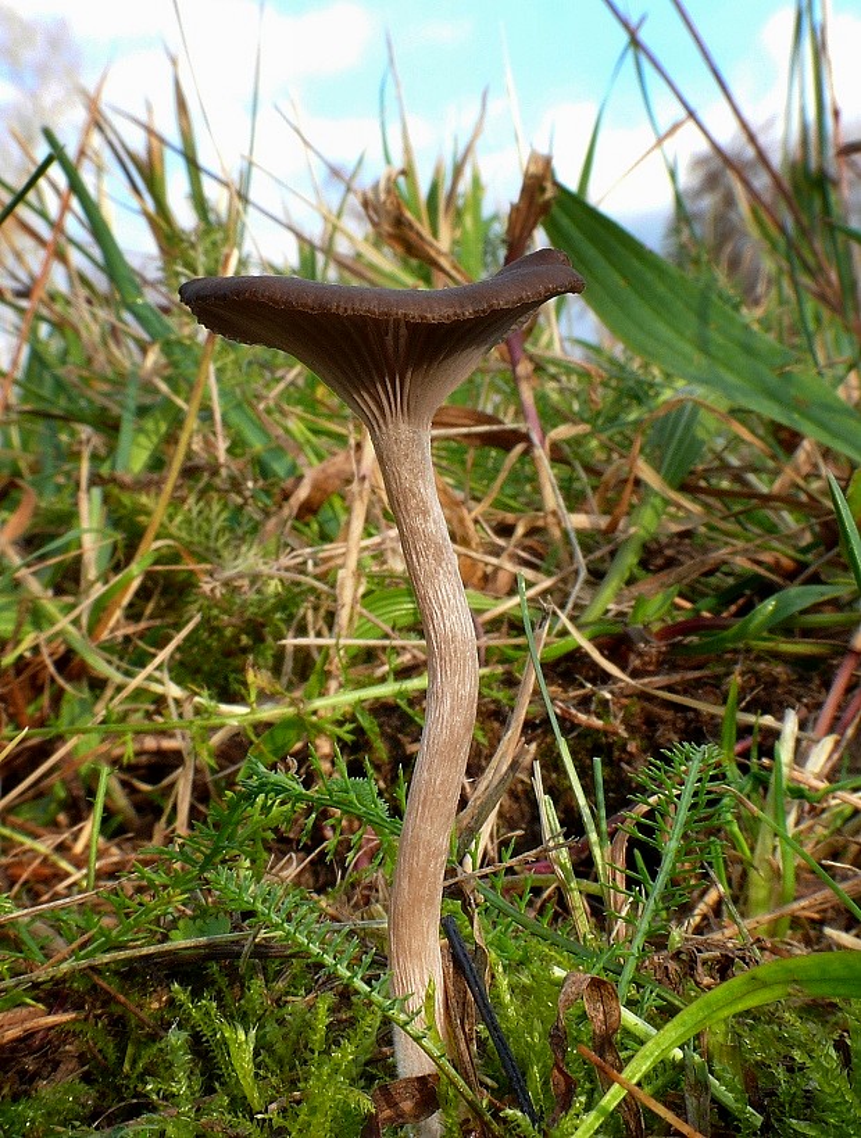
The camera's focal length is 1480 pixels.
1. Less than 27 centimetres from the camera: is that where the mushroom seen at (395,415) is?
yes
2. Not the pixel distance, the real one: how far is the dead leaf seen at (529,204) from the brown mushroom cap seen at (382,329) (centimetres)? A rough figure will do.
About 10 centimetres, straight-line.
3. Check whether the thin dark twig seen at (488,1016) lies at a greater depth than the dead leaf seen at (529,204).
no
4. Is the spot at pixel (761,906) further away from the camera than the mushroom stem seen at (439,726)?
yes
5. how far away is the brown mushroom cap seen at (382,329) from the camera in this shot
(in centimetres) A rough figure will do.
That's 13 centimetres.
